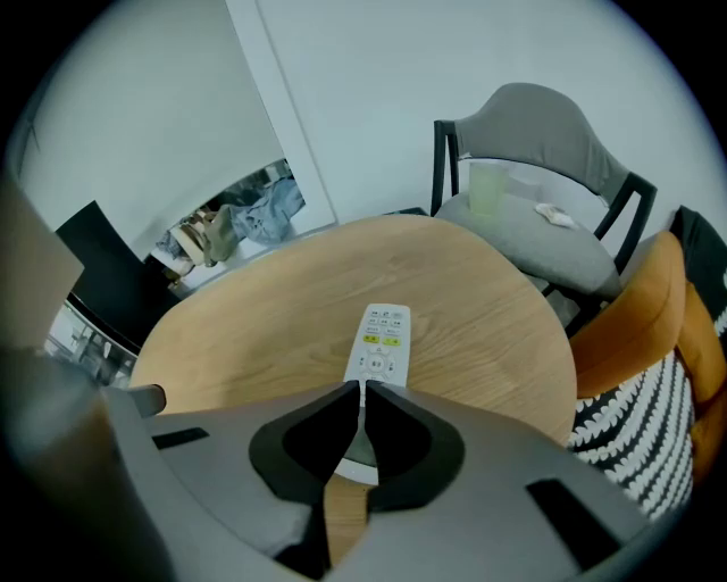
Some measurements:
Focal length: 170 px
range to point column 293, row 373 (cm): 17.5
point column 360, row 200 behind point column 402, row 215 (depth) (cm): 36.9
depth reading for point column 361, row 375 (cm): 13.8
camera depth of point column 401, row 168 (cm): 63.9
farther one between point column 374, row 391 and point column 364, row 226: point column 364, row 226
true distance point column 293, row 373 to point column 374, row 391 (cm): 12.5
